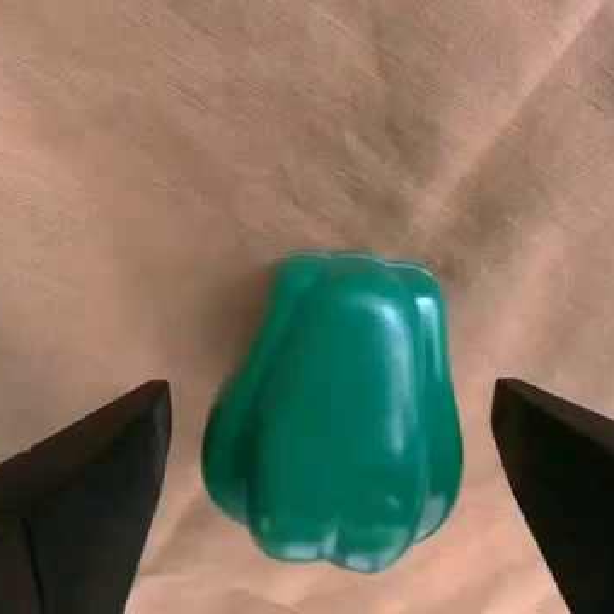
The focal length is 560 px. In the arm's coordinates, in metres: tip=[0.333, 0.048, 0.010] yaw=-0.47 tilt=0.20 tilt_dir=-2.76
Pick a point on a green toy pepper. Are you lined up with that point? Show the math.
Green toy pepper: pixel (331, 435)
Where the gripper would land: (338, 400)
Error right in the picture: about 0.000 m
Error up in the picture: about 0.011 m, ignoring height (the point only appears below the landing spot because of the viewpoint)
Picture right, in the arm's axes = (cos(yaw), sin(yaw)) = (cos(-0.47), sin(-0.47)) = (0.892, -0.453)
Picture up, in the arm's axes = (-sin(yaw), cos(yaw)) = (0.453, 0.892)
Move = error right * picture right + error up * picture up = 0.000 * (0.892, -0.453) + 0.011 * (0.453, 0.892) = (0.005, 0.010) m
Target = tip + move = (0.333, 0.048) + (0.005, 0.010) = (0.338, 0.058) m
Length of the move = sqrt(0.005^2 + 0.010^2) = 0.011 m
Lined up (within 0.02 m)? 0.011 < 0.02, so yes
